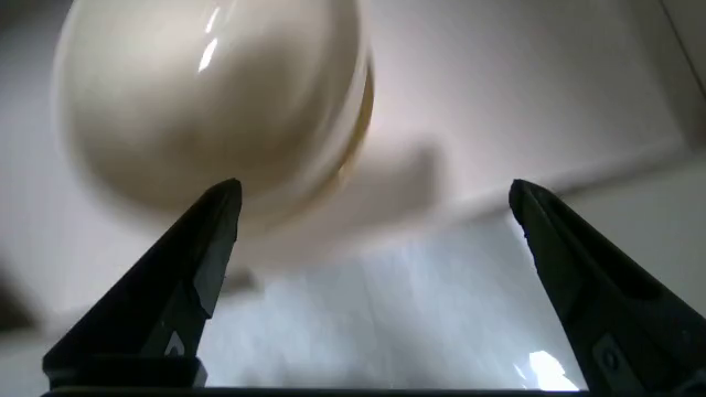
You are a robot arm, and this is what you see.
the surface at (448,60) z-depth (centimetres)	46
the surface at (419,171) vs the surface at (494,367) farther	surface at (494,367)
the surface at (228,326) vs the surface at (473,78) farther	surface at (228,326)
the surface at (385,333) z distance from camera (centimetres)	60
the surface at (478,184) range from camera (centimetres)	47
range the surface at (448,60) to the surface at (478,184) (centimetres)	16
